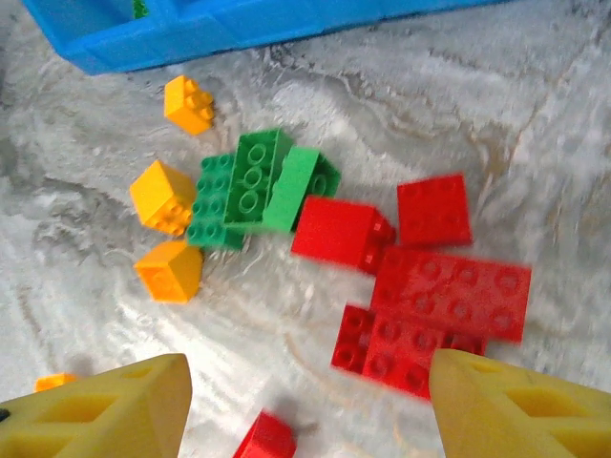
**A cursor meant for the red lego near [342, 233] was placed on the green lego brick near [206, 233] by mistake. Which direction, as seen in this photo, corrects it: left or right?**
right

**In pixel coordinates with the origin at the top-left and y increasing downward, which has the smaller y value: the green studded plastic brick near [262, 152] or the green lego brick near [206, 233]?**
the green studded plastic brick

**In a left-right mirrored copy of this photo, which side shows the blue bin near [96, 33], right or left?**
right

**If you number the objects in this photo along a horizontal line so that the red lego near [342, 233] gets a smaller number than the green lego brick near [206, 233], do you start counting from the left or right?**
right

